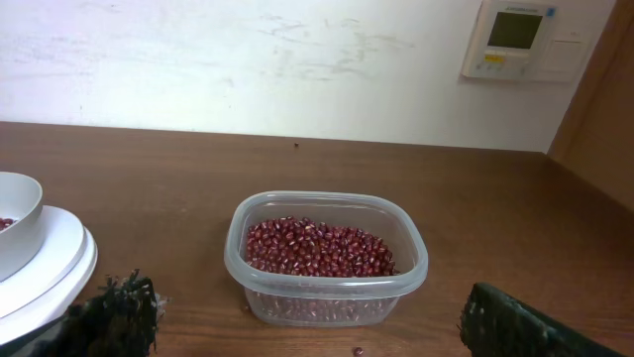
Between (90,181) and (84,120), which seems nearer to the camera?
(90,181)

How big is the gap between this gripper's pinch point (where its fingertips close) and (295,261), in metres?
0.187

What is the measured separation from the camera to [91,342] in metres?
0.070

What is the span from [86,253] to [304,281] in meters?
0.212

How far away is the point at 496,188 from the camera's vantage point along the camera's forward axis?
20.38 inches

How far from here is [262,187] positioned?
1.500ft

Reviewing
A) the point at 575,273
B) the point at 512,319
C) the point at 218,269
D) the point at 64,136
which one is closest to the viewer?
the point at 512,319

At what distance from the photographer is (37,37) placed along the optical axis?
20.19 inches

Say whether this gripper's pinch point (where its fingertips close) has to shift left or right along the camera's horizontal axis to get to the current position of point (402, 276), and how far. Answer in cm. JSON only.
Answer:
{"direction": "right", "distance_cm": 6.5}

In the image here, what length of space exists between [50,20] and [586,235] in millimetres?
851

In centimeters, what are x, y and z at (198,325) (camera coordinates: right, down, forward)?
(-9.6, 12.2, 26.5)

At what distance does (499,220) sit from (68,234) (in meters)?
0.501

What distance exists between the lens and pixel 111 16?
1.658 feet

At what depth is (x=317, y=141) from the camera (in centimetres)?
61.5

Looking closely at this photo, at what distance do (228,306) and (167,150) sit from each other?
33.9 cm

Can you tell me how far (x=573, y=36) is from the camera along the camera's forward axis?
56.2 cm

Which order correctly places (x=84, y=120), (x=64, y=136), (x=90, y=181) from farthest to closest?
(x=84, y=120), (x=64, y=136), (x=90, y=181)

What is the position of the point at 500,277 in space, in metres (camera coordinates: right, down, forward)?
(0.202, 0.107, 0.346)

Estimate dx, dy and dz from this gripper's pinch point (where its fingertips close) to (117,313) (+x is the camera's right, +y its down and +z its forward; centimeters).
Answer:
(-4.8, -0.1, -1.6)

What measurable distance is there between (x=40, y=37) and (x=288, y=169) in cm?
45.4

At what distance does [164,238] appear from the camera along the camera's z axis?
1.153ft

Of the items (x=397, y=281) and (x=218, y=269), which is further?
(x=218, y=269)

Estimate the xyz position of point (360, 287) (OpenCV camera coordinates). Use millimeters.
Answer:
(32, 76, 224)

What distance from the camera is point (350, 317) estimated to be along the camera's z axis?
0.262 meters

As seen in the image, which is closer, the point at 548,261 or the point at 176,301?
the point at 176,301

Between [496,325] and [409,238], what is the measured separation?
0.201m

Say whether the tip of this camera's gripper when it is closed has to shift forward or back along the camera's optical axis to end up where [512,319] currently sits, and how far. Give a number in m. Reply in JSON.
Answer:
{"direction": "back", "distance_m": 0.020}
